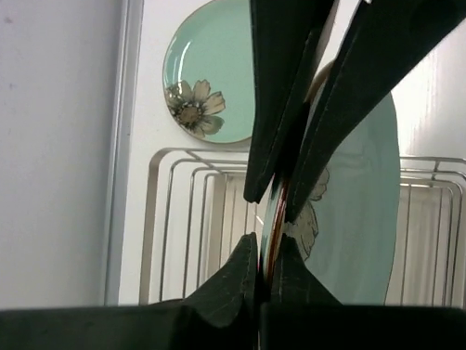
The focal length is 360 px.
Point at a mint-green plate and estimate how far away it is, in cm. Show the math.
Location: (207, 64)
Endpoints: (204, 5), (211, 141)
Size in pixels = sqrt((211 - 204)^2 + (141 - 5)^2) = 136 px
Actual size ≈ 19.1 cm
Depth = focal length * actual size / size in pixels = 360 * 19.1 / 136 = 50.6 cm
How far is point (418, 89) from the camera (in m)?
0.416
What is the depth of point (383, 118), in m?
0.211
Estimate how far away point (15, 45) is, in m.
0.455
